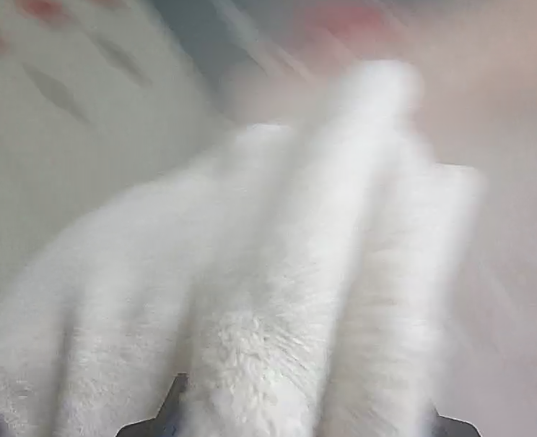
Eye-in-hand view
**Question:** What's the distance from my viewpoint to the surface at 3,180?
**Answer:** 1.26 m

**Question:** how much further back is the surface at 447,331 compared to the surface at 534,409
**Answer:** 0.15 m

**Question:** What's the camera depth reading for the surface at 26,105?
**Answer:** 1.40 m

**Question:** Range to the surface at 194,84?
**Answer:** 2.18 m

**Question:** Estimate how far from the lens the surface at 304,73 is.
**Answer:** 1.33 m

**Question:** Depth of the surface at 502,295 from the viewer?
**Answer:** 0.46 m

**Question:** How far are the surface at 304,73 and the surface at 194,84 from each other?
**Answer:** 1.00 m

